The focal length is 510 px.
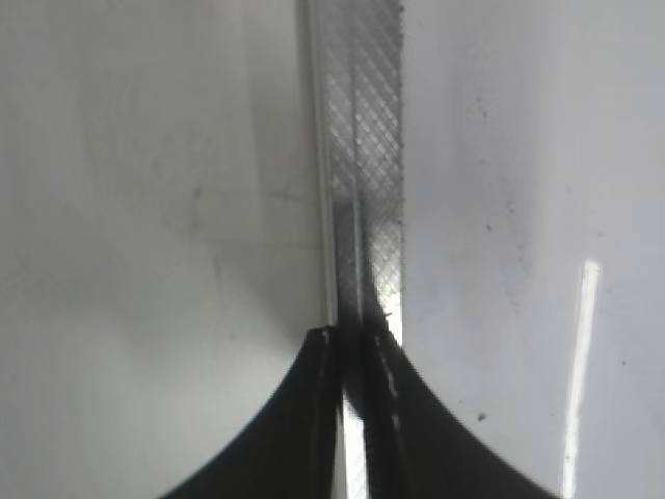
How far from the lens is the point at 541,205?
0.407 feet

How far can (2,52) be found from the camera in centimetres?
9.7

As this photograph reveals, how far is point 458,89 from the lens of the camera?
0.107 metres

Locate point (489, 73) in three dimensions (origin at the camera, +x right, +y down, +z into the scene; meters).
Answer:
(0.033, -0.033, 0.108)

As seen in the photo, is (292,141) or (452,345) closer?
(292,141)

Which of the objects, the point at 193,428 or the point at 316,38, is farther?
the point at 193,428

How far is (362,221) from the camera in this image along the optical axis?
0.106m

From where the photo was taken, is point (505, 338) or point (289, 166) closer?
point (289, 166)

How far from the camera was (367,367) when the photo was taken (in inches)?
3.97

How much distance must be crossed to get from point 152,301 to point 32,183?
34mm

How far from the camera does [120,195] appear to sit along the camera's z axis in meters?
0.108

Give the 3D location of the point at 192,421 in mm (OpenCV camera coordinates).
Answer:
(-34, 46, 126)

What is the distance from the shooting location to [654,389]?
0.483ft

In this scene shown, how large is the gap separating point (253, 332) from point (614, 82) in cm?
10.3

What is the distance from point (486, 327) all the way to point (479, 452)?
2.26 inches

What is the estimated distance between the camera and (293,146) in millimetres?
105

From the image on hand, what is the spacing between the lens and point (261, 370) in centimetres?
12.8

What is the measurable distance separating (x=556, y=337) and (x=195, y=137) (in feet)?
0.331

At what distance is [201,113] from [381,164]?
0.127 ft

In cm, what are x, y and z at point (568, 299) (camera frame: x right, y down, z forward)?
(6.1, 1.7, 13.3)

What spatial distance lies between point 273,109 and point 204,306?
4.8cm
